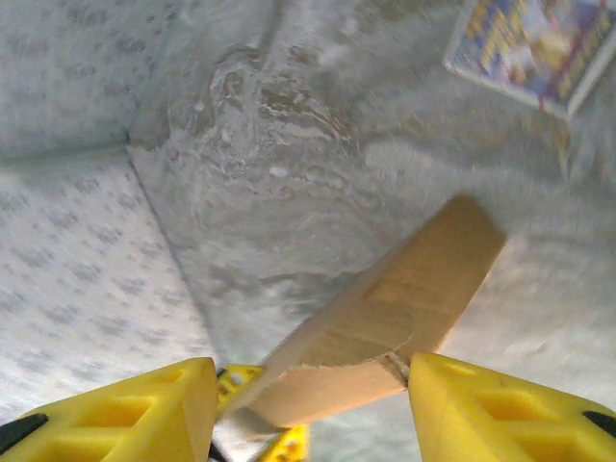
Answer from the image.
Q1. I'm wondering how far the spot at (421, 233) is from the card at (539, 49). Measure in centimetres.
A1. distance from the card at (539, 49) to the spot at (421, 233) is roughly 12.9 cm

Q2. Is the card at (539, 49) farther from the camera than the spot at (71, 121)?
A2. no

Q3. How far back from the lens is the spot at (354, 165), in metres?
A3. The range from the camera to the spot at (354, 165) is 0.373 m.

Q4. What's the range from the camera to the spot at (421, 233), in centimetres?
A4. The spot at (421, 233) sits 25.1 cm from the camera.

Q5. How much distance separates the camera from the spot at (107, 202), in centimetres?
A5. In camera coordinates, the spot at (107, 202) has a depth of 79.3 cm.

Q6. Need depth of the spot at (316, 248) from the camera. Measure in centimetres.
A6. The z-distance from the camera to the spot at (316, 248) is 45.8 cm.

